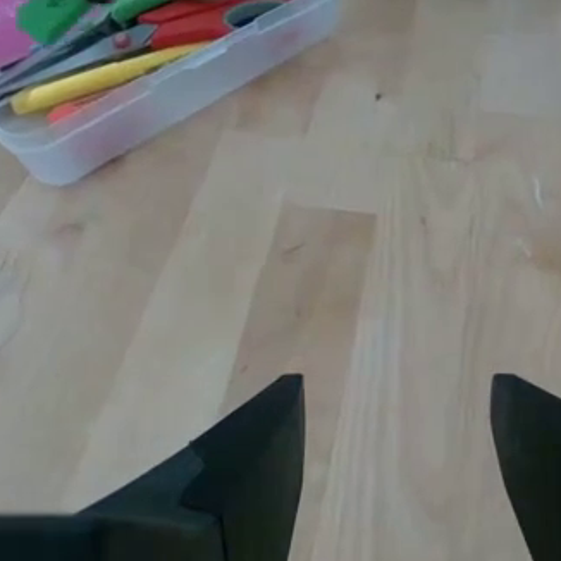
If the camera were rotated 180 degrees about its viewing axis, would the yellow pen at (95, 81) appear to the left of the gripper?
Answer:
no
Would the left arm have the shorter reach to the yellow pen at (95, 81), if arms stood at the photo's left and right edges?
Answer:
yes
